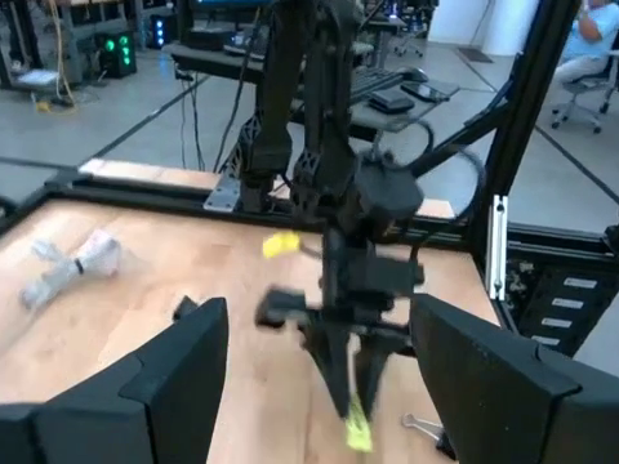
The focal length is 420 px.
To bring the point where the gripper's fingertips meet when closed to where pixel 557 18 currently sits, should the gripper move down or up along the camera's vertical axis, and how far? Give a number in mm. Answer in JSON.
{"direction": "up", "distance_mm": 269}

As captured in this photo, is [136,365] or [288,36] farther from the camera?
[288,36]

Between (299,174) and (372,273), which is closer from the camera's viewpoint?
(372,273)

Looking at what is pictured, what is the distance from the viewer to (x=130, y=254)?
1.839 feet

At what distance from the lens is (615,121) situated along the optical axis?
466.6 cm

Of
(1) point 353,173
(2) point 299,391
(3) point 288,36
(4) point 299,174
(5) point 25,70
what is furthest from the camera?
(5) point 25,70

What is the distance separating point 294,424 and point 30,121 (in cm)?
393.6

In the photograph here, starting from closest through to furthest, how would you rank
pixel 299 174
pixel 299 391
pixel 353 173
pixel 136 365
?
pixel 136 365 → pixel 353 173 → pixel 299 391 → pixel 299 174

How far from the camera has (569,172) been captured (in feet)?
11.18

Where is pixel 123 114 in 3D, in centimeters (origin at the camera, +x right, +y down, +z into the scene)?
(-169.5, -107.2, 366.4)

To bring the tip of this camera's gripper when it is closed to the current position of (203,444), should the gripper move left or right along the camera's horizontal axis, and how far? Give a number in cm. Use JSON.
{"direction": "left", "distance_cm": 2.3}

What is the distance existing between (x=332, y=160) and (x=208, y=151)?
278.7 cm

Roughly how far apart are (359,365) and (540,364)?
333 mm

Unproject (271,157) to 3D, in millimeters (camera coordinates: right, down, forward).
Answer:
(-61, -115, 647)

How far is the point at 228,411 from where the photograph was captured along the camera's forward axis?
1.310 feet

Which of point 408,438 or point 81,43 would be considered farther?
point 81,43

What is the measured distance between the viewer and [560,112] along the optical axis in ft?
14.95

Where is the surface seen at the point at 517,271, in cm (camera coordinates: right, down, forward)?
(33.6, 6.4, 70.3)

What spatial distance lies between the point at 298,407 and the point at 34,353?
0.29 m

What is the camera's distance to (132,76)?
478.2cm

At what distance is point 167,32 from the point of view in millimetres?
5543

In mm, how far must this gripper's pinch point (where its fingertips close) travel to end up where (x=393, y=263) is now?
263

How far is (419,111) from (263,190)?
0.60 metres

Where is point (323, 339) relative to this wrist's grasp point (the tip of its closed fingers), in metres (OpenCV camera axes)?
(0.010, 0.077, 0.269)

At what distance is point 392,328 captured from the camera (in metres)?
0.39

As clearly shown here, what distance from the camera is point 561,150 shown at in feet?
12.39

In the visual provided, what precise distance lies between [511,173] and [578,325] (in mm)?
306
